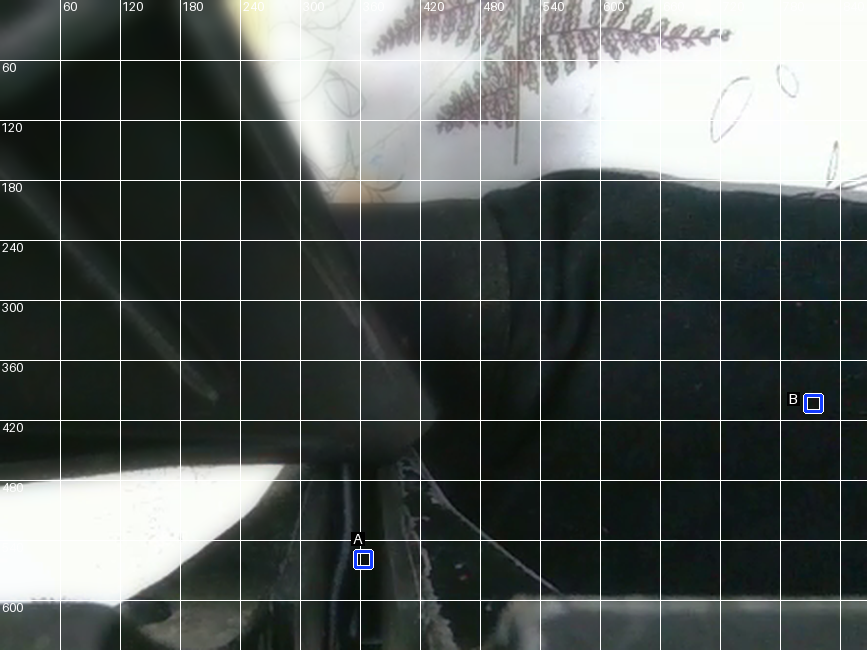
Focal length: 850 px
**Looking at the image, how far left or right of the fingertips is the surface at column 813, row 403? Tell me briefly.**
About 66 millimetres right.

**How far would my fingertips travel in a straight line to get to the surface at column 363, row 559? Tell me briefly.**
18 millimetres.

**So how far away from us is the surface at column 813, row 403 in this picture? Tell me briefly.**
About 120 millimetres.

